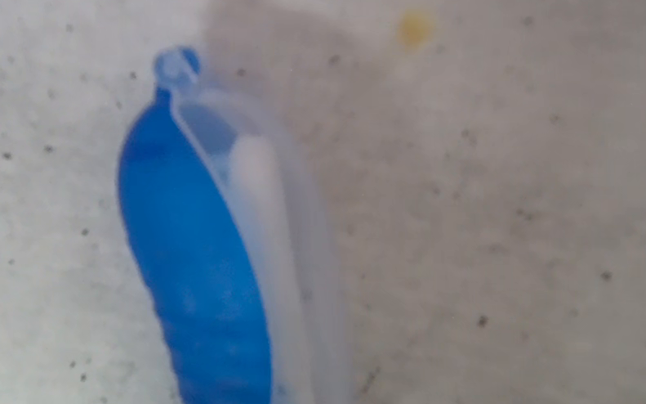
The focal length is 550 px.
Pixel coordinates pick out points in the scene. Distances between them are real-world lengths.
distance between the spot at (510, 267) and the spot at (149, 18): 0.06 metres
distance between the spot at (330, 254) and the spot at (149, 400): 0.04 metres
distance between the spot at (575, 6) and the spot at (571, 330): 0.05 metres
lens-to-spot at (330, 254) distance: 0.09 metres
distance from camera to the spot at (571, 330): 0.09 metres
